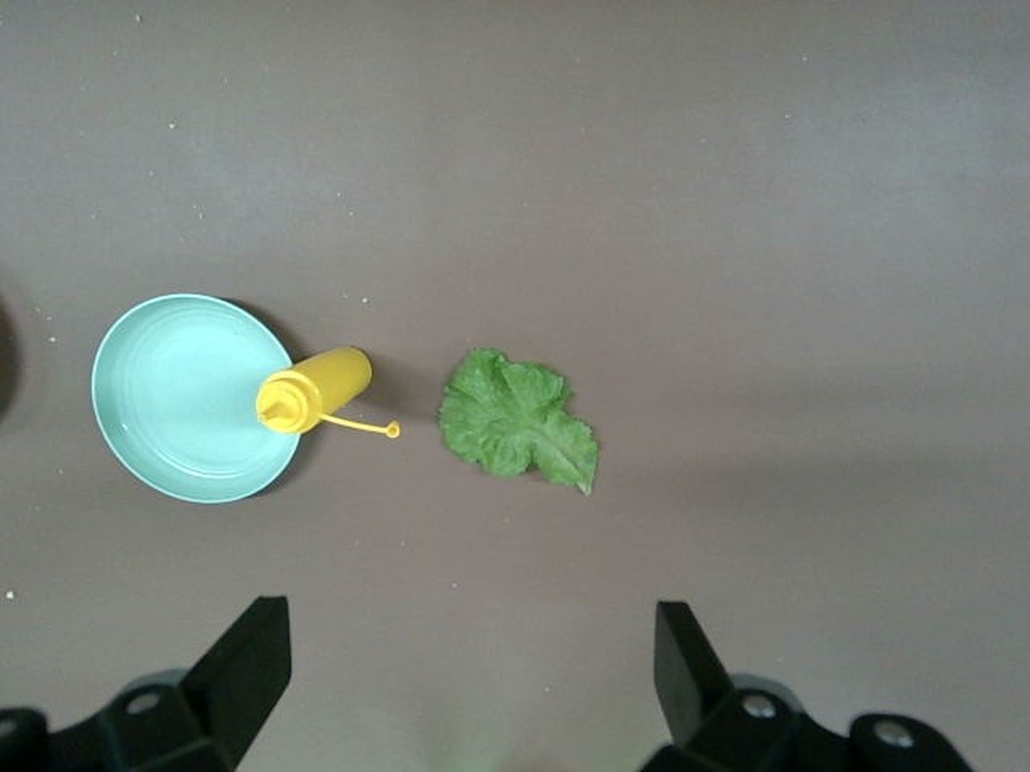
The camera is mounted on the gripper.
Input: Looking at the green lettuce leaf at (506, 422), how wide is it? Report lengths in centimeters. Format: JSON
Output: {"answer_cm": 14.0}
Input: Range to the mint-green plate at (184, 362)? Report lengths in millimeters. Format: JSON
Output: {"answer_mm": 582}
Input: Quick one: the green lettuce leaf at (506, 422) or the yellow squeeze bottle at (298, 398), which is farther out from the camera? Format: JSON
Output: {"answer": "green lettuce leaf"}
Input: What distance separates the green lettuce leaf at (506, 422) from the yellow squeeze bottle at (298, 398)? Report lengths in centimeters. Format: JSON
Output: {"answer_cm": 20.1}
